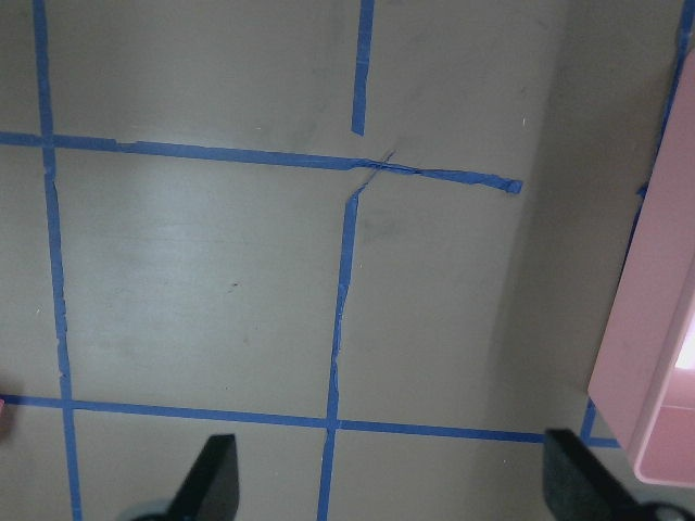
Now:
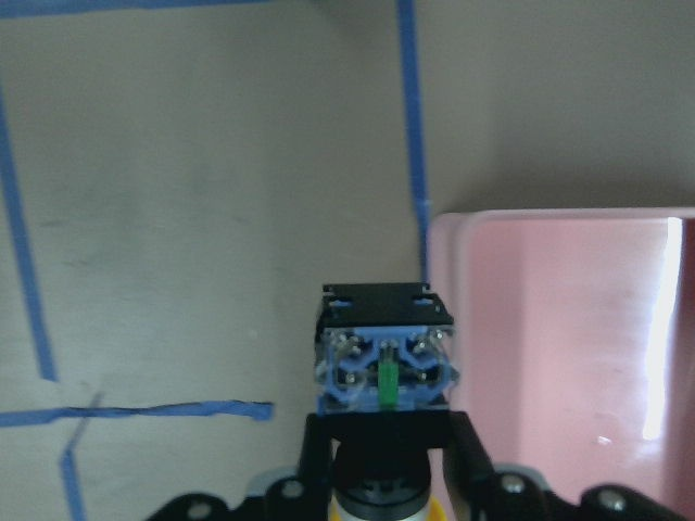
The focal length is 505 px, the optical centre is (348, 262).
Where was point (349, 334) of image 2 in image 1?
out of view
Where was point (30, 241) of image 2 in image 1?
[372, 14]
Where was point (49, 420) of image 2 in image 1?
[350, 167]
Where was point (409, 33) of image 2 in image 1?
out of view
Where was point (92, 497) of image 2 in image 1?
[365, 236]
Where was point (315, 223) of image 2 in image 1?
[596, 36]
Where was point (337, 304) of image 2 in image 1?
moved
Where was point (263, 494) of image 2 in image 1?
on the gripper
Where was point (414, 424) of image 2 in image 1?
out of view
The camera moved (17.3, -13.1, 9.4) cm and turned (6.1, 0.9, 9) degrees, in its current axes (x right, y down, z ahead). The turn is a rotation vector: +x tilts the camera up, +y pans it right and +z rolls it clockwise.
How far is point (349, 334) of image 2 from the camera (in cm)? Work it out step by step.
Match in image 1: out of view, so can't triangulate
Depth ≈ 13.4 cm
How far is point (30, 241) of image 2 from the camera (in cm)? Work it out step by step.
Match in image 1: (372, 14)
Lens distortion: small
Corrected for the turn = (372, 14) rotated by (-6.1, -0.9, -9) degrees = (330, 77)
Parallax in x = 330 - 30 = 300 px
Pixels from centre = 330 - 348 = -18 px
Depth = (focal length · move right - pixels from centre · move ahead) / parallax = (505 · 17.3 - (-18) · 9.4) / 300 = (8736.5 - (-169.2)) / 300 = 8905.7 / 300 = 29.7 cm
